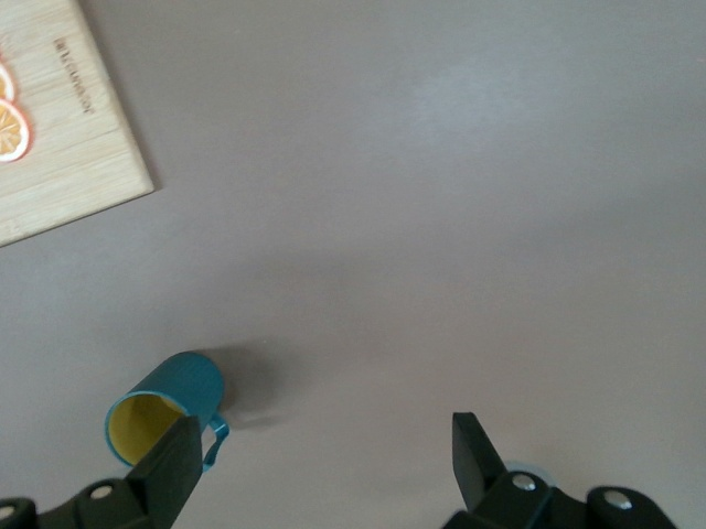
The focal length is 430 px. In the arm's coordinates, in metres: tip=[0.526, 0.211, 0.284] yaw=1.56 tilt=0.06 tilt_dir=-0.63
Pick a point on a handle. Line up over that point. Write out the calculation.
Handle: at (216, 423)
Spot straight below the gripper: (352, 278)
Error right in the image ≈ -0.145 m
Error up in the image ≈ -0.154 m
Image right, in the arm's axes = (cos(yaw), sin(yaw)) = (cos(1.56), sin(1.56)) = (0.011, 1.000)
Image up, in the arm's axes = (-sin(yaw), cos(yaw)) = (-1.000, 0.011)
Move = error right × image right + error up × image up = -0.145 × (0.011, 1.000) + (-0.154) × (-1.000, 0.011) = (0.152, -0.147) m
Goal = tip + move = (0.526, 0.211) + (0.152, -0.147) = (0.678, 0.064) m
Length of the move = √(0.152² + (-0.147)²) = 0.211 m
Lined up before the move (within 0.02 m)? 0.211 ≥ 0.02, so no
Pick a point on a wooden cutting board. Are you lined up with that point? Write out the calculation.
Wooden cutting board: at (82, 165)
Spot straight below the gripper: (352, 278)
Error right in the image ≈ -0.260 m
Error up in the image ≈ 0.117 m
Image right, in the arm's axes = (cos(yaw), sin(yaw)) = (cos(1.56), sin(1.56)) = (0.011, 1.000)
Image up, in the arm's axes = (-sin(yaw), cos(yaw)) = (-1.000, 0.011)
Move = error right × image right + error up × image up = -0.260 × (0.011, 1.000) + 0.117 × (-1.000, 0.011) = (-0.120, -0.259) m
Goal = tip + move = (0.526, 0.211) + (-0.120, -0.259) = (0.406, -0.048) m
Length of the move = √((-0.120)² + (-0.259)²) = 0.285 m
Lined up (within 0.02 m)? 0.285 ≥ 0.02, so no
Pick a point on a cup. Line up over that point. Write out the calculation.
Cup: at (184, 386)
Spot straight below the gripper: (352, 278)
Error right in the image ≈ -0.154 m
Error up in the image ≈ -0.088 m
Image right, in the arm's axes = (cos(yaw), sin(yaw)) = (cos(1.56), sin(1.56)) = (0.011, 1.000)
Image up, in the arm's axes = (-sin(yaw), cos(yaw)) = (-1.000, 0.011)
Move = error right × image right + error up × image up = -0.154 × (0.011, 1.000) + (-0.088) × (-1.000, 0.011) = (0.086, -0.155) m
Goal = tip + move = (0.526, 0.211) + (0.086, -0.155) = (0.612, 0.056) m
Length of the move = √(0.086² + (-0.155)²) = 0.177 m
Lined up before the move (within 0.02 m)? 0.177 ≥ 0.02, so no
